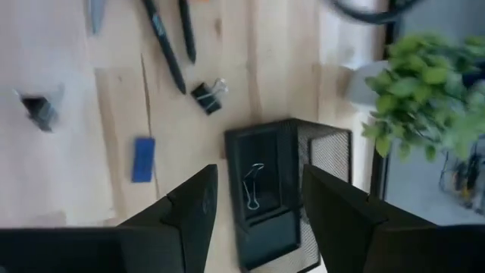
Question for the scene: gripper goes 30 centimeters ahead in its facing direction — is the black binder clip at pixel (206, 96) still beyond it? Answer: no
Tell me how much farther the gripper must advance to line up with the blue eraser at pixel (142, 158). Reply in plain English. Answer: In the pointing direction, the distance still to close between the jaws and the blue eraser at pixel (142, 158) is 14.0 centimeters.
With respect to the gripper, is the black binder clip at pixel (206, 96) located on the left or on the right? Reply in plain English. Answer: Aligning the TCP with the black binder clip at pixel (206, 96) requires a shift to the left.
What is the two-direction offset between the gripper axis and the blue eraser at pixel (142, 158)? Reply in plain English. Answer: The sideways and vertical offset from the gripper's axis to the blue eraser at pixel (142, 158) is 11.6 centimeters to the left and 5.8 centimeters down.
